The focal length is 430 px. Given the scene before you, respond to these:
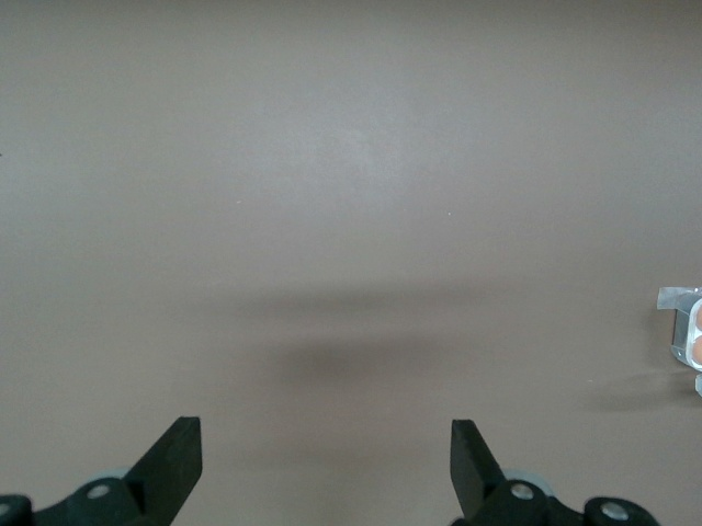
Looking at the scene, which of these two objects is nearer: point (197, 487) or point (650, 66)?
point (650, 66)

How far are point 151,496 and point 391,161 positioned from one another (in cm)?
49.0

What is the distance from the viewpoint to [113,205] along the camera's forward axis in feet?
1.829

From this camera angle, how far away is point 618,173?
0.554 metres

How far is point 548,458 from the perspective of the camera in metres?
0.611

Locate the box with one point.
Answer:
(689, 329)

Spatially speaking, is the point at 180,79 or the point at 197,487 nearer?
the point at 180,79

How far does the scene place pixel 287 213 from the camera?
0.560 metres

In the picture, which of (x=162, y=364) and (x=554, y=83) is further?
(x=162, y=364)

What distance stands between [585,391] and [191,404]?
557 millimetres

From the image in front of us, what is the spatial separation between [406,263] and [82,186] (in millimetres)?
438

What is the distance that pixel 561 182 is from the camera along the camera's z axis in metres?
0.555

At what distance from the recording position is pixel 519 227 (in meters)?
0.564

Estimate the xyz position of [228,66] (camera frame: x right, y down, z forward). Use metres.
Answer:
(-0.159, -0.254, 0.533)

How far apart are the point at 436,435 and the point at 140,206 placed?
513 millimetres

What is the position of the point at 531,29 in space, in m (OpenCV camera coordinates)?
(0.222, -0.299, 0.528)

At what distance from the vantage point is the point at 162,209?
55.9cm

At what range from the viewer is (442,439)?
60.6cm
